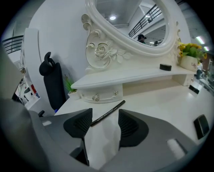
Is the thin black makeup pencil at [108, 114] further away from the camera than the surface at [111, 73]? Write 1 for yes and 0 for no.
0
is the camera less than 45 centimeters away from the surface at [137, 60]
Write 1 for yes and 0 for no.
1
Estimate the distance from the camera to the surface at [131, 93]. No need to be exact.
Maybe 20 centimeters.
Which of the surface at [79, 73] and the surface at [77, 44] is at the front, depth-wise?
The surface at [77, 44] is closest.
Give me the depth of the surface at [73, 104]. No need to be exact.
It's about 21 centimeters away.
